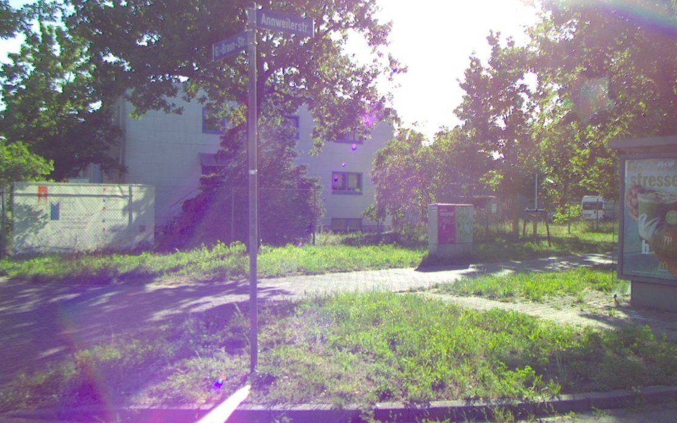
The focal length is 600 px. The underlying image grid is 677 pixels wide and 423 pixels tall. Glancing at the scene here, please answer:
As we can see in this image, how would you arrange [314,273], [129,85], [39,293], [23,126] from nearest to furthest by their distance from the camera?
[39,293], [314,273], [129,85], [23,126]

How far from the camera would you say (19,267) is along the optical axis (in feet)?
34.0

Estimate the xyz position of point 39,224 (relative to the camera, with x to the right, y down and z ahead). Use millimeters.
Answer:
(-6918, 288, 13679)

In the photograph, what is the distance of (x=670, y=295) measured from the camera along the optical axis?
354 inches

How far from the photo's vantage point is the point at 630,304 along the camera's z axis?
917 cm

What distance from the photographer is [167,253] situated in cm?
1302

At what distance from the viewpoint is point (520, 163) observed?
28.3 m

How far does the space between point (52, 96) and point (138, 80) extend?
15.1 meters

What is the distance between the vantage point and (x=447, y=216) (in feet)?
51.3

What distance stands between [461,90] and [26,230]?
902 inches

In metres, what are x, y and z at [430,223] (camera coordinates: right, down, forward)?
(2.32, 0.28, 15.48)

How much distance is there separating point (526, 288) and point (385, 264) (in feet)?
11.9

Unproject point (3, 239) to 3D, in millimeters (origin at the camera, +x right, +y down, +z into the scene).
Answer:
(-7510, 603, 13223)

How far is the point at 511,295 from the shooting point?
9307 millimetres

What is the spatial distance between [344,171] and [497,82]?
30.8ft

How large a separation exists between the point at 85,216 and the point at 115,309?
753 cm

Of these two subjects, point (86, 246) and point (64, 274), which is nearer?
point (64, 274)

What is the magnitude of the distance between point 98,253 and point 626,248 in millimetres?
10457

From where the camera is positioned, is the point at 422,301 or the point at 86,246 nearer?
the point at 422,301

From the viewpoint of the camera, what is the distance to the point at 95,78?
1311 cm

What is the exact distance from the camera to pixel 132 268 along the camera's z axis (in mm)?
10354

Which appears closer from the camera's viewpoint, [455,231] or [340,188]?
[455,231]

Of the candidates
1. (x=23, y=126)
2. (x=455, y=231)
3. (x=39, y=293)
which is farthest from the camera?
(x=23, y=126)
